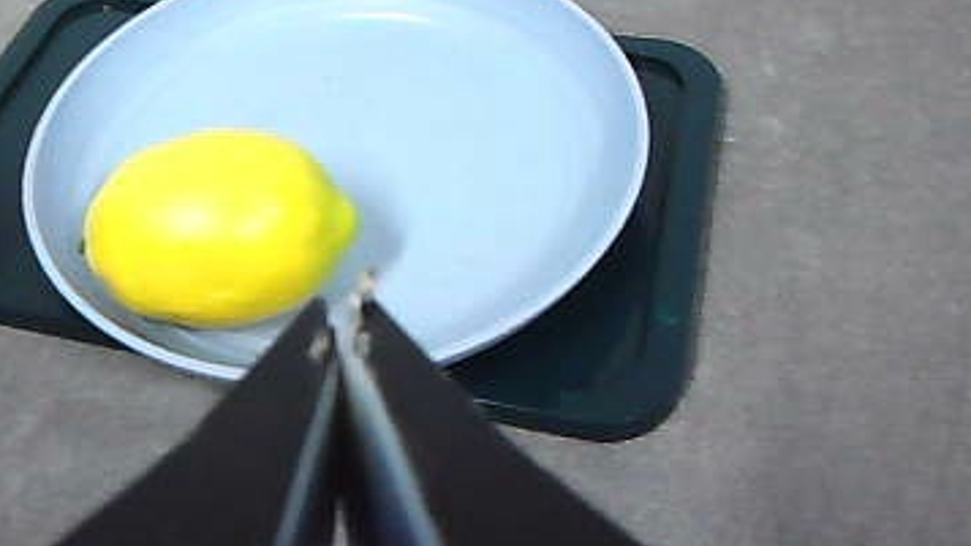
open gripper how much for the lemon at pixel (216, 229)? Say it as you would aloud.
Answer:
Eight centimetres
Camera-to-lemon at pixel (216, 229) range? Say it as you would aloud.
Answer:
Thirty-four centimetres
